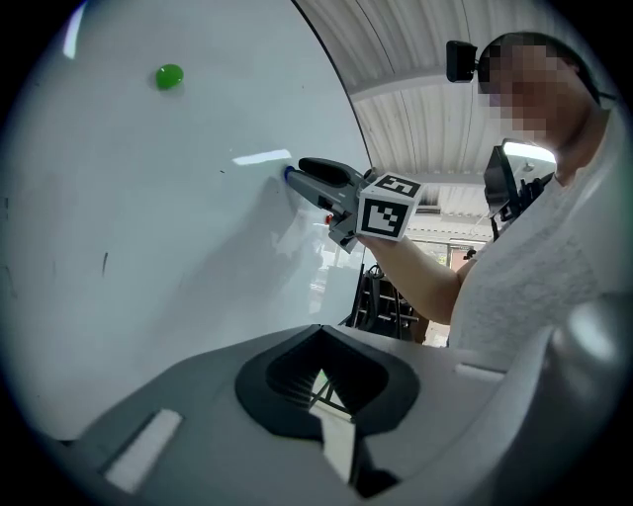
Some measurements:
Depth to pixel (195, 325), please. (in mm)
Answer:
Around 140 millimetres
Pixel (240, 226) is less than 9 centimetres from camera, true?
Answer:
No
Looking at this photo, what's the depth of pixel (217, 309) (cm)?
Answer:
Around 16.8 centimetres
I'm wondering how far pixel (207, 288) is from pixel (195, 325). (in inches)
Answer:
Around 2.0 inches
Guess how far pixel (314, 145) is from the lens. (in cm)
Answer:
Around 30.0 centimetres
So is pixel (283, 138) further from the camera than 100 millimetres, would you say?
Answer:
Yes
